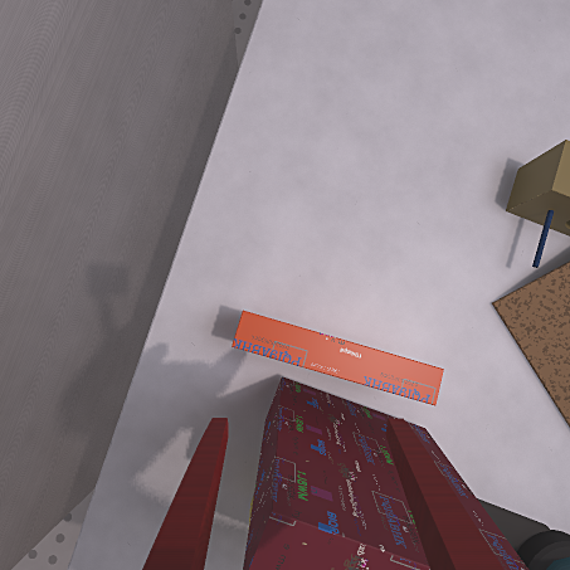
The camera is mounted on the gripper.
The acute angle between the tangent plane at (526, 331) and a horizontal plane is 15°.
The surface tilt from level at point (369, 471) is 77°.
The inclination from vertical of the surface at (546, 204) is 0°.
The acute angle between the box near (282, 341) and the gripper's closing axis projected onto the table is 16°.
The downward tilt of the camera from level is 83°.
